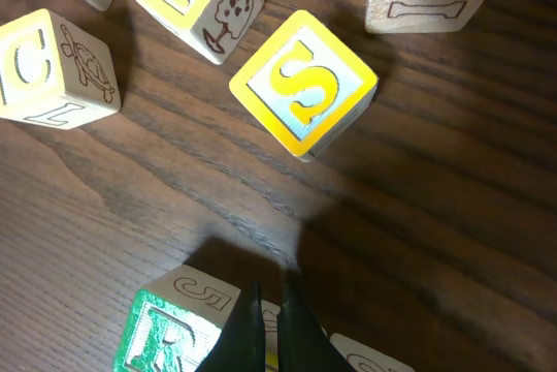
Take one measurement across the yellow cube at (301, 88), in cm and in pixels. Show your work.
Actual span: about 3.0 cm
Edges: (265, 125), (345, 45)
Apparent span = sqrt((345 - 265)^2 + (125 - 45)^2) = 113 px
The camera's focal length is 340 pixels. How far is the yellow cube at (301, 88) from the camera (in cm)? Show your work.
Distance from the camera = focal length * actual span / apparent span = 340 * 3.0 / 113 = 9.0 cm
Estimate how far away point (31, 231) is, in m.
0.147
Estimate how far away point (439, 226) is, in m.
0.110
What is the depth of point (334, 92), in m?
0.088
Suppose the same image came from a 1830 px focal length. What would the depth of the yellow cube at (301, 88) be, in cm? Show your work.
Distance from the camera = focal length * actual span / apparent span = 1830 * 3.0 / 113 = 48.6 cm
